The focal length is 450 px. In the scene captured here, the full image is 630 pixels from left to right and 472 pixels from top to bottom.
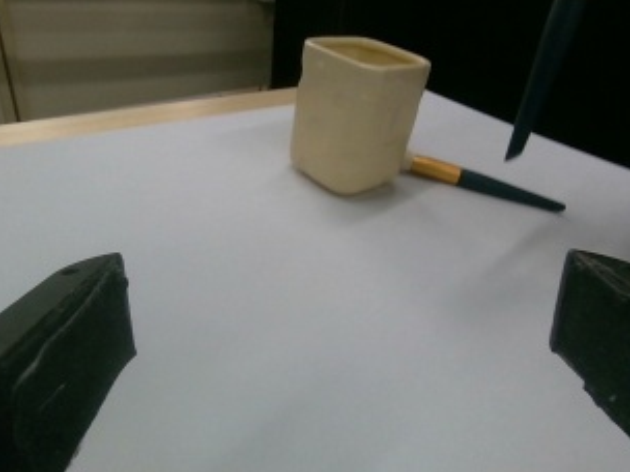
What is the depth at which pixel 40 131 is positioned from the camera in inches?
17.01

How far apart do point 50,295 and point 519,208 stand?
41.5cm

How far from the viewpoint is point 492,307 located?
292 mm

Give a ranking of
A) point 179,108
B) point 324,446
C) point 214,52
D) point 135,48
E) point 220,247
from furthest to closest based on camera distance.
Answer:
point 214,52 → point 135,48 → point 179,108 → point 220,247 → point 324,446

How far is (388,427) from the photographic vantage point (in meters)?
0.207

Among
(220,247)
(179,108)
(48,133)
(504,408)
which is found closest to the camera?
(504,408)

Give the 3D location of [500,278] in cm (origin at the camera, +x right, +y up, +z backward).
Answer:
(13.0, -3.0, -32.1)

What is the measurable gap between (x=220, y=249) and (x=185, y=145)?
0.529 feet

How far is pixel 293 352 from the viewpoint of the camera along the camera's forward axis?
0.233m

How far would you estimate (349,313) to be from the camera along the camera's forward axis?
0.869 ft

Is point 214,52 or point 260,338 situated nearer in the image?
point 260,338

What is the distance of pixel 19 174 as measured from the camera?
32.9cm

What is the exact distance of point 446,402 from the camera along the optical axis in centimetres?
22.4

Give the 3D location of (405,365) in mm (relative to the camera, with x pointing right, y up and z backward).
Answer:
(47, -69, -239)

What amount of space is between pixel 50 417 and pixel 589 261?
0.308ft

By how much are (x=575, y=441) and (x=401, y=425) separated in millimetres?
86

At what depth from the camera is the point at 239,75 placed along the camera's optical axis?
1.806 meters

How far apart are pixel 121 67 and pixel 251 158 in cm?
130.7

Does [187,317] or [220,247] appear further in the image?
[220,247]

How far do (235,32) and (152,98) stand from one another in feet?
1.334

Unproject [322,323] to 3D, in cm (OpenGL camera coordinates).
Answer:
(0.4, -5.0, -25.5)

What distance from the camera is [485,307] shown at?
0.291 metres

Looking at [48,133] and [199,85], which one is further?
[199,85]
